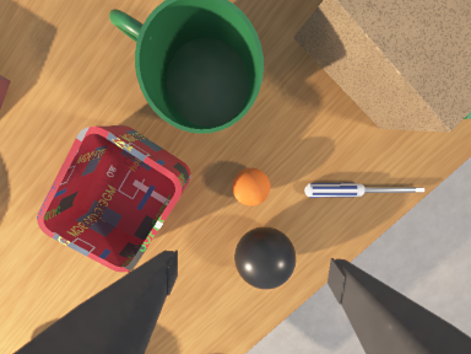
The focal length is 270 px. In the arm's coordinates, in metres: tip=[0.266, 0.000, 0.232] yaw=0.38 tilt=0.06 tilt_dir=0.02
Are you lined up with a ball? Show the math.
Ball: at (250, 187)
Where the gripper would land: (239, 193)
Gap right in the picture: about 0.011 m
Gap up in the picture: about 0.006 m
Picture right, in the arm's axes = (cos(yaw), sin(yaw)) = (cos(0.38), sin(0.38)) = (0.929, 0.371)
Picture up, in the arm's axes = (-sin(yaw), cos(yaw)) = (-0.371, 0.929)
Move = gap right * picture right + gap up * picture up = 0.011 * (0.929, 0.371) + 0.006 * (-0.371, 0.929) = (0.008, 0.010) m
Target = tip + move = (0.266, 0.000) + (0.008, 0.010) = (0.274, 0.010) m
Distance to move = sqrt(0.008^2 + 0.010^2) = 0.013 m
Lined up (within 0.02 m)? 0.013 < 0.02, so yes
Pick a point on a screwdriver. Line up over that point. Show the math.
Screwdriver: at (352, 189)
Where the gripper would land: (239, 193)
Gap right in the picture: about 0.126 m
Gap up in the picture: about 0.002 m
Picture right, in the arm's axes = (cos(yaw), sin(yaw)) = (cos(0.38), sin(0.38)) = (0.929, 0.371)
Picture up, in the arm's axes = (-sin(yaw), cos(yaw)) = (-0.371, 0.929)
Move = gap right * picture right + gap up * picture up = 0.126 * (0.929, 0.371) + 0.002 * (-0.371, 0.929) = (0.116, 0.049) m
Target = tip + move = (0.266, 0.000) + (0.116, 0.049) = (0.382, 0.049) m
Distance to move = sqrt(0.116^2 + 0.049^2) = 0.126 m
Lined up before the move (within 0.02 m)? 0.126 >= 0.02, so no
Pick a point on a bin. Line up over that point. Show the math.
Bin: at (112, 196)
Where the gripper would land: (239, 193)
Gap right in the picture: about -0.139 m
Gap up in the picture: about -0.017 m
Picture right, in the arm's axes = (cos(yaw), sin(yaw)) = (cos(0.38), sin(0.38)) = (0.929, 0.371)
Picture up, in the arm's axes = (-sin(yaw), cos(yaw)) = (-0.371, 0.929)
Move = gap right * picture right + gap up * picture up = -0.139 * (0.929, 0.371) + (-0.017) * (-0.371, 0.929) = (-0.123, -0.067) m
Target = tip + move = (0.266, 0.000) + (-0.123, -0.067) = (0.143, -0.067) m
Distance to move = sqrt((-0.123)^2 + (-0.067)^2) = 0.140 m
Lined up before the move (within 0.02 m)? 0.140 >= 0.02, so no
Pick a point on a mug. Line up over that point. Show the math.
Mug: at (196, 60)
Where the gripper would land: (239, 193)
Gap right in the picture: about -0.046 m
Gap up in the picture: about 0.123 m
Picture right, in the arm's axes = (cos(yaw), sin(yaw)) = (cos(0.38), sin(0.38)) = (0.929, 0.371)
Picture up, in the arm's axes = (-sin(yaw), cos(yaw)) = (-0.371, 0.929)
Move = gap right * picture right + gap up * picture up = -0.046 * (0.929, 0.371) + 0.123 * (-0.371, 0.929) = (-0.088, 0.097) m
Target = tip + move = (0.266, 0.000) + (-0.088, 0.097) = (0.178, 0.097) m
Distance to move = sqrt((-0.088)^2 + 0.097^2) = 0.131 m
Lined up before the move (within 0.02 m)? 0.131 >= 0.02, so no
